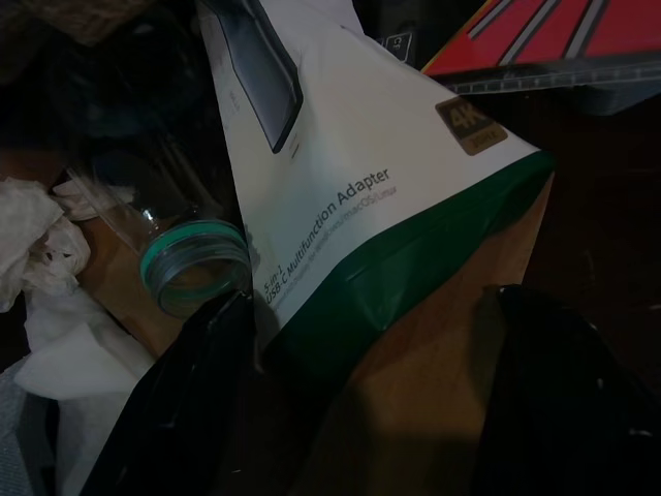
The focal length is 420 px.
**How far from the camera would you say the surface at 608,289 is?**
About 11.0 cm.

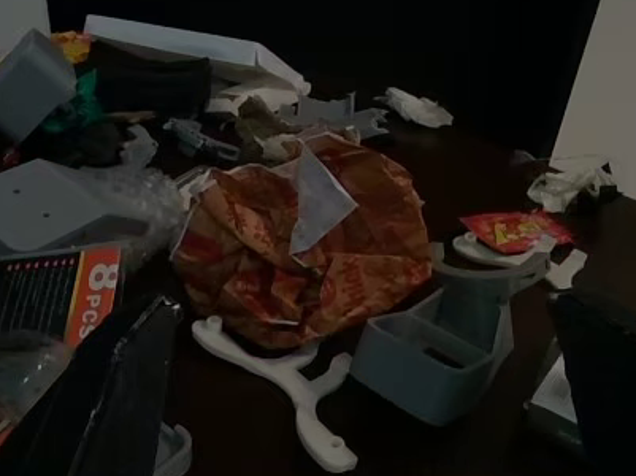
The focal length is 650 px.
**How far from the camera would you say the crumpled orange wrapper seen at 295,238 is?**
About 31.4 cm.

